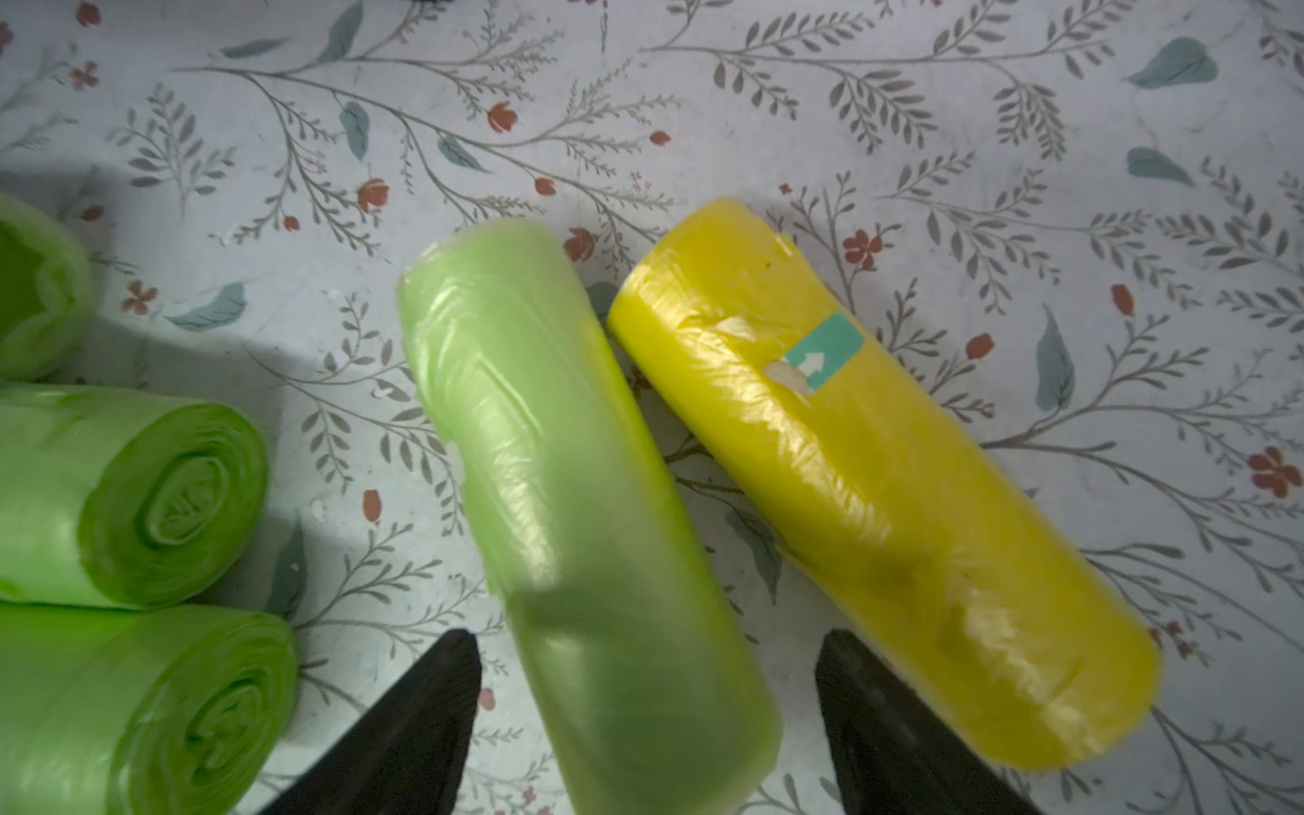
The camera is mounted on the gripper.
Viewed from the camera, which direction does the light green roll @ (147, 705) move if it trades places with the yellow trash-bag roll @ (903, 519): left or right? right
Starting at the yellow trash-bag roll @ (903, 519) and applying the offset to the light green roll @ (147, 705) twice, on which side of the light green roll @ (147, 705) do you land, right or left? left
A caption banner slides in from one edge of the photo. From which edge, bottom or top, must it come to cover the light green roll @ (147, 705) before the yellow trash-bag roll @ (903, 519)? bottom
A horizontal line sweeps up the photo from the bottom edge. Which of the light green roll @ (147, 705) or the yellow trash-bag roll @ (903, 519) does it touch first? the light green roll
